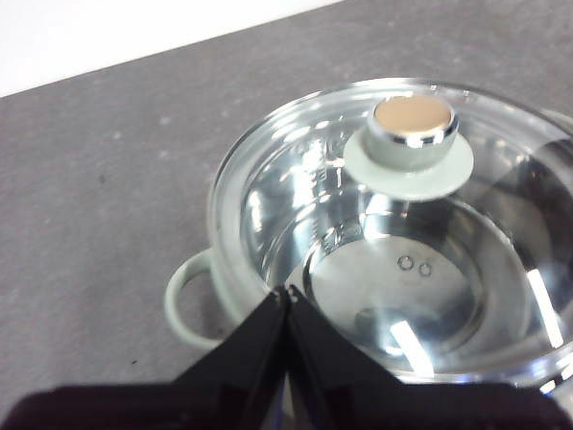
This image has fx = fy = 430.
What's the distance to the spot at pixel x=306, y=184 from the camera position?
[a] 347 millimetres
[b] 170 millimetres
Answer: a
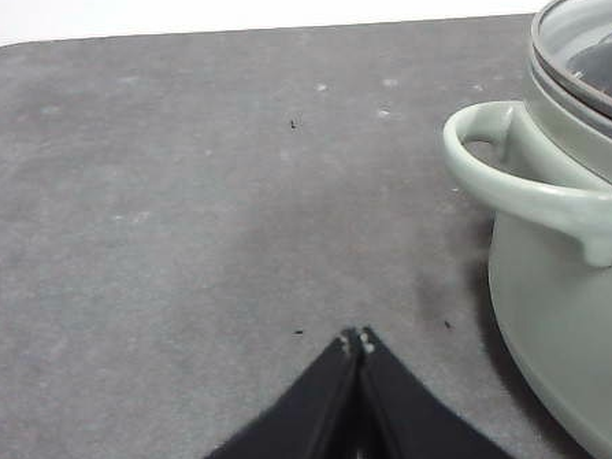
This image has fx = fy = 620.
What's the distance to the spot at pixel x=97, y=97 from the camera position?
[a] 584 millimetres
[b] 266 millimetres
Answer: a
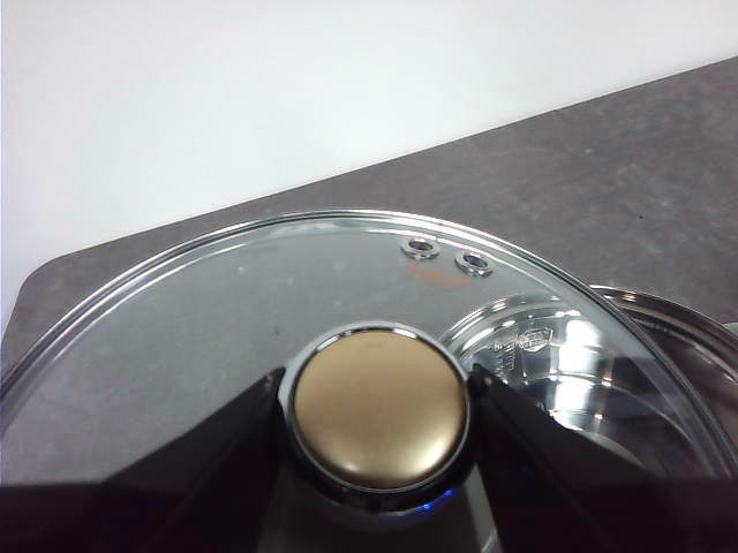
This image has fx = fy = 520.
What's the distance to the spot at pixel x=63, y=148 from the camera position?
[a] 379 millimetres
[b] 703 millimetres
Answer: b
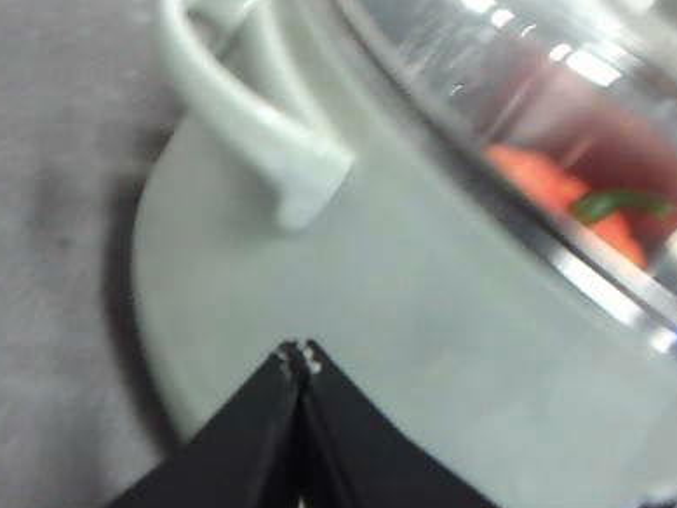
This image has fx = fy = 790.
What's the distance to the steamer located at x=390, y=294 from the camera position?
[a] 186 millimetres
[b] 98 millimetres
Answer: a
